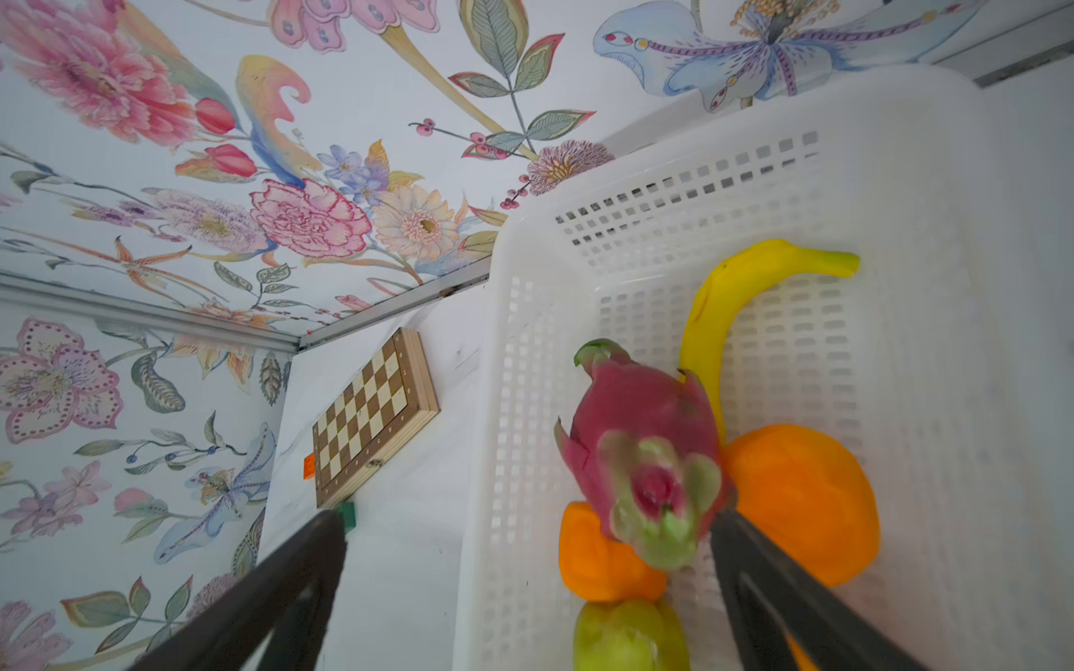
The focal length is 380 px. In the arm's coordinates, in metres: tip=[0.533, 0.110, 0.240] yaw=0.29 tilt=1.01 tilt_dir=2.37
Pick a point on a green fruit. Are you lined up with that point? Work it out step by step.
Green fruit: at (628, 634)
Going straight down, the gripper lands at: (658, 504)
Offset right in the picture ≈ -0.040 m
Offset up in the picture ≈ -0.064 m
Picture right, in the arm's axes = (cos(yaw), sin(yaw)) = (cos(0.29), sin(0.29)) = (0.958, 0.286)
Picture up, in the arm's axes = (-sin(yaw), cos(yaw)) = (-0.286, 0.958)
Move = offset right × picture right + offset up × picture up = -0.040 × (0.958, 0.286) + (-0.064) × (-0.286, 0.958) = (-0.020, -0.073) m
Target = tip + move = (0.533, 0.110) + (-0.020, -0.073) = (0.513, 0.037) m
Length of the move = √((-0.020)² + (-0.073)²) = 0.076 m
Lined up (within 0.02 m)? 0.076 ≥ 0.02, so no
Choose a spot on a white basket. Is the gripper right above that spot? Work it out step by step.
White basket: at (878, 357)
Going straight down, the gripper lands at: (658, 504)
Offset right in the picture ≈ 0.102 m
Offset up in the picture ≈ 0.071 m
Picture right, in the arm's axes = (cos(yaw), sin(yaw)) = (cos(0.29), sin(0.29)) = (0.958, 0.286)
Picture up, in the arm's axes = (-sin(yaw), cos(yaw)) = (-0.286, 0.958)
Move = offset right × picture right + offset up × picture up = 0.102 × (0.958, 0.286) + 0.071 × (-0.286, 0.958) = (0.077, 0.097) m
Target = tip + move = (0.533, 0.110) + (0.077, 0.097) = (0.610, 0.207) m
Length of the move = √(0.077² + 0.097²) = 0.124 m
Lined up (within 0.02 m)? 0.124 ≥ 0.02, so no
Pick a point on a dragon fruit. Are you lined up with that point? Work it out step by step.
Dragon fruit: at (639, 450)
Going straight down, the gripper lands at: (658, 504)
Offset right in the picture ≈ -0.005 m
Offset up in the picture ≈ 0.021 m
Picture right, in the arm's axes = (cos(yaw), sin(yaw)) = (cos(0.29), sin(0.29)) = (0.958, 0.286)
Picture up, in the arm's axes = (-sin(yaw), cos(yaw)) = (-0.286, 0.958)
Move = offset right × picture right + offset up × picture up = -0.005 × (0.958, 0.286) + 0.021 × (-0.286, 0.958) = (-0.011, 0.019) m
Target = tip + move = (0.533, 0.110) + (-0.011, 0.019) = (0.522, 0.129) m
Length of the move = √((-0.011)² + 0.019²) = 0.022 m
Lined up (within 0.02 m)? 0.022 ≥ 0.02, so no
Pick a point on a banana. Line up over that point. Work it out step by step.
Banana: at (773, 259)
Going straight down, the gripper lands at: (658, 504)
Offset right in the picture ≈ 0.066 m
Offset up in the picture ≈ 0.130 m
Picture right, in the arm's axes = (cos(yaw), sin(yaw)) = (cos(0.29), sin(0.29)) = (0.958, 0.286)
Picture up, in the arm's axes = (-sin(yaw), cos(yaw)) = (-0.286, 0.958)
Move = offset right × picture right + offset up × picture up = 0.066 × (0.958, 0.286) + 0.130 × (-0.286, 0.958) = (0.026, 0.143) m
Target = tip + move = (0.533, 0.110) + (0.026, 0.143) = (0.559, 0.253) m
Length of the move = √(0.026² + 0.143²) = 0.145 m
Lined up to begin with (within 0.02 m)? 0.145 ≥ 0.02, so no
